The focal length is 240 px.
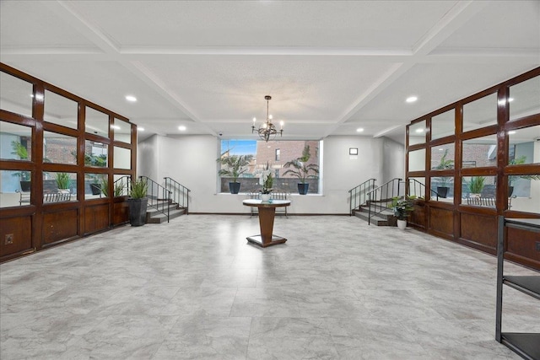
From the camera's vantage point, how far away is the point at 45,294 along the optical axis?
2.57 m

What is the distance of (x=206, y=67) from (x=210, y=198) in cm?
596

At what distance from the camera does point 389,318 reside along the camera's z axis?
2168 millimetres

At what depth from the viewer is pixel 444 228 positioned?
17.7 ft

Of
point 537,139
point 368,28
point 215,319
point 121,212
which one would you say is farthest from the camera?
point 121,212

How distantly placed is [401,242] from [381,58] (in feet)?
12.2

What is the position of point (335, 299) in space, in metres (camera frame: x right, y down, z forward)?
(0.69, 1.27, 2.50)

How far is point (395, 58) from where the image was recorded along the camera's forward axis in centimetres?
320

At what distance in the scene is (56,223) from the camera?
448 cm

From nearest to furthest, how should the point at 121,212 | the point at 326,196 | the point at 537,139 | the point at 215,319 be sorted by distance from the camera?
the point at 215,319, the point at 537,139, the point at 121,212, the point at 326,196

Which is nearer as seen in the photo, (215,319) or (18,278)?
(215,319)

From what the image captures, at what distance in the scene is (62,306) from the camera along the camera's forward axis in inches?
91.5

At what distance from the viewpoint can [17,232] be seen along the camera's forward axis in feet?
12.3

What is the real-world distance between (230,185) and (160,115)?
356 cm

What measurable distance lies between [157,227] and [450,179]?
734 centimetres

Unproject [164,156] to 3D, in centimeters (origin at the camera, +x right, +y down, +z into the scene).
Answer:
(-403, -90, 898)

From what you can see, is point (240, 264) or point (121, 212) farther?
point (121, 212)

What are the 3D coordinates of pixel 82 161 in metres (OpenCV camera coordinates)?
(-4.03, -0.40, 5.07)

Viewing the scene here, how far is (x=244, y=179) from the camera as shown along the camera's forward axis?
31.1 feet

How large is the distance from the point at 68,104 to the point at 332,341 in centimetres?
648

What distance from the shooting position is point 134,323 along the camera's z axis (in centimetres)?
205

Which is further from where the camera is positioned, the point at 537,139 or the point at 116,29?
the point at 537,139

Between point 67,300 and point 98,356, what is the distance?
3.90 ft
